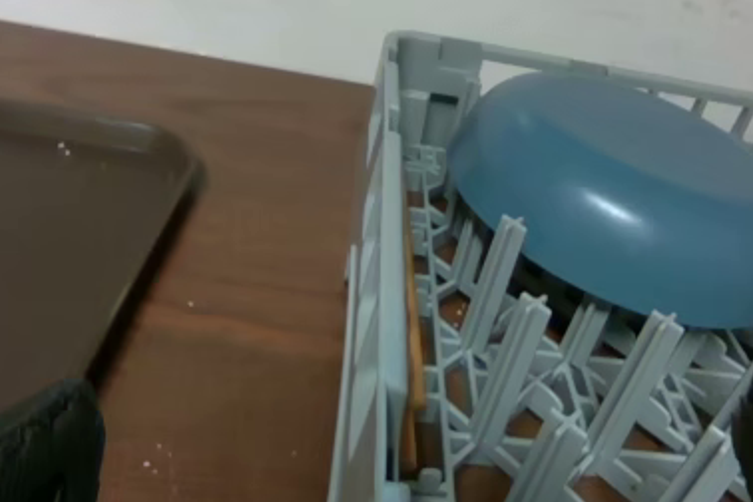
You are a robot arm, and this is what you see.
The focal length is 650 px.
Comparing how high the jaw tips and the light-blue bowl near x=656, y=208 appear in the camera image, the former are lower.
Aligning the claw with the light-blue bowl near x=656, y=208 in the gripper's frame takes 11.0cm to the right and 5.6cm down.
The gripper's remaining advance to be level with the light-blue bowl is 19.0cm.
